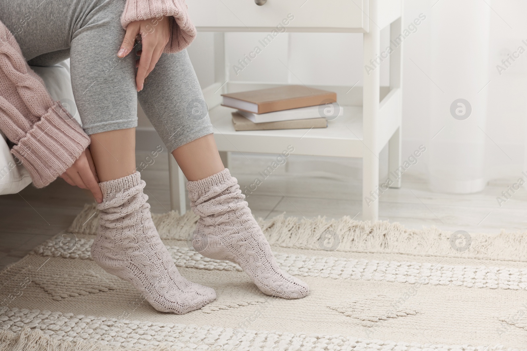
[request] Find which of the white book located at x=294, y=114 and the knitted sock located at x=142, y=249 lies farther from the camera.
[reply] white book
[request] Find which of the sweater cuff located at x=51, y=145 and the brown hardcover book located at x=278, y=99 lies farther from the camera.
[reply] brown hardcover book
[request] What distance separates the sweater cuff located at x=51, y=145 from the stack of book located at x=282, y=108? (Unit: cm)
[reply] 59
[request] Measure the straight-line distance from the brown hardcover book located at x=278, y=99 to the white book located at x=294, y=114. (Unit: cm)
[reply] 5
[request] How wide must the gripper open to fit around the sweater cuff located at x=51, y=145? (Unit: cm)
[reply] 12
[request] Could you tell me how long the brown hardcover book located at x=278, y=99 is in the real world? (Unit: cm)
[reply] 25
